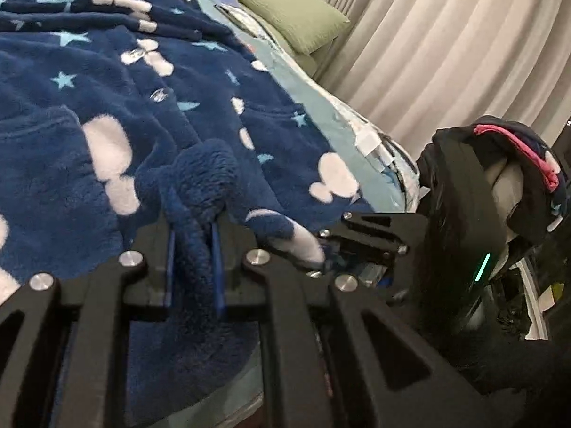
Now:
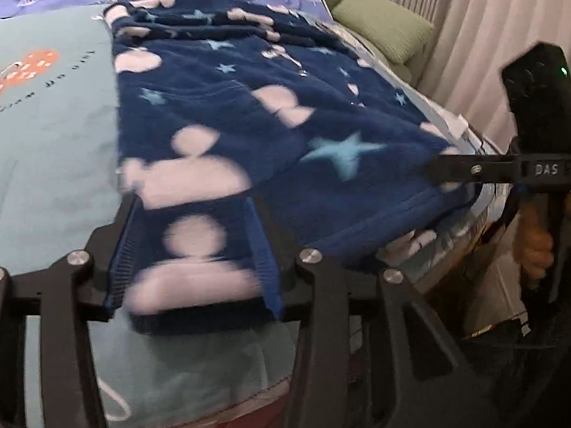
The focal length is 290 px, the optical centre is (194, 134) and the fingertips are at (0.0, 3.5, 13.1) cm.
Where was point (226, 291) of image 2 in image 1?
out of view
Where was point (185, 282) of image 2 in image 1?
out of view
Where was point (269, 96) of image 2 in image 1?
[101, 136]
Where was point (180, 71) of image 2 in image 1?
[4, 84]
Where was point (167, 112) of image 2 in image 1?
out of view
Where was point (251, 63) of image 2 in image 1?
[99, 73]
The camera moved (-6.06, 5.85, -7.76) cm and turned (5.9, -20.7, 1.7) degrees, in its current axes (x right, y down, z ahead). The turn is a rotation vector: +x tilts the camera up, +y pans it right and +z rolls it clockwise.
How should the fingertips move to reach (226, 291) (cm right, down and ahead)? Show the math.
Match in image 1: out of view, so can't triangulate
Depth by eye ~ 12.2 cm
Right of the camera ~ 1.5 cm
Down from the camera ~ 7.5 cm
Offset = (right, down, depth) - fingertips = (1.5, 7.5, 12.2) - (0.0, 3.5, 13.1) = (1.5, 4.0, -0.9) cm
Would closing now pinch that exact spot? no
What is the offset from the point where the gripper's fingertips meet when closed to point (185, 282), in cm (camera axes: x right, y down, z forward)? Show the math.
Match in image 1: out of view, so can't triangulate
Depth by eye ~ 12.1 cm
Right of the camera ~ -0.4 cm
Down from the camera ~ 6.9 cm
Offset = (right, down, depth) - fingertips = (-0.4, 6.9, 12.1) - (0.0, 3.5, 13.1) = (-0.4, 3.4, -1.0) cm
Would closing now pinch that exact spot? no
